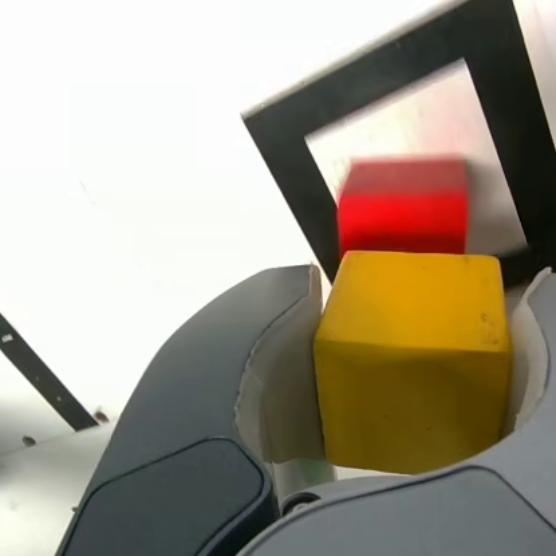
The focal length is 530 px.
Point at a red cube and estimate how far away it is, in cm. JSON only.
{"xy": [403, 209], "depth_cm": 15.8}
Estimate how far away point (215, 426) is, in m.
0.08
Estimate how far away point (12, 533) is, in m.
0.39
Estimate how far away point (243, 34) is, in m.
0.18
